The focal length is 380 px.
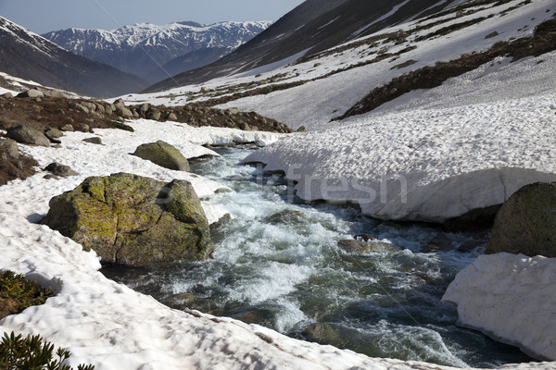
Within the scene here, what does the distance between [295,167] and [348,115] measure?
22.9m

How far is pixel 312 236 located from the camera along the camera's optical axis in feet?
44.5

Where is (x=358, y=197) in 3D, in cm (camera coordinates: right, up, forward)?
(342, -53, 1602)

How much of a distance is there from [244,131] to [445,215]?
24.4 m

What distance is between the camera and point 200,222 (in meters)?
12.6

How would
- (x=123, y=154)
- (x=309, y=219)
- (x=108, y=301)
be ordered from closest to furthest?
(x=108, y=301), (x=309, y=219), (x=123, y=154)

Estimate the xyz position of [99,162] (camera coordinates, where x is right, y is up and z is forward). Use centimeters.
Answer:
(-918, 117, 1931)

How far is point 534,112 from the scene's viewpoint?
17.1 meters

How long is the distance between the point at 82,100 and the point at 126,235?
2419cm

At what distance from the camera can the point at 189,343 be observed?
19.7 ft

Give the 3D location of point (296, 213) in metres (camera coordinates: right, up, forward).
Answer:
(0.75, -1.17, 15.57)

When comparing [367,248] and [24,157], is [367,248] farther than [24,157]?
No

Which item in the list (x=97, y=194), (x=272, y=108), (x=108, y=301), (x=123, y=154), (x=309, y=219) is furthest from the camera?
(x=272, y=108)

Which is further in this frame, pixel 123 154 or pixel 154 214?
pixel 123 154

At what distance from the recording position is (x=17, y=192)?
1402 centimetres

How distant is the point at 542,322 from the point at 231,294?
22.7ft

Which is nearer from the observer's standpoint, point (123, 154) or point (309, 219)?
point (309, 219)

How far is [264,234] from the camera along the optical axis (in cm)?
1362

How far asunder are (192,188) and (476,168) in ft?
33.7

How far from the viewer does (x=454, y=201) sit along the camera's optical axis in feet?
45.1

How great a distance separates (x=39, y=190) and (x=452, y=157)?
53.4ft

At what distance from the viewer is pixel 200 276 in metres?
10.9

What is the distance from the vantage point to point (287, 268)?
11.2m
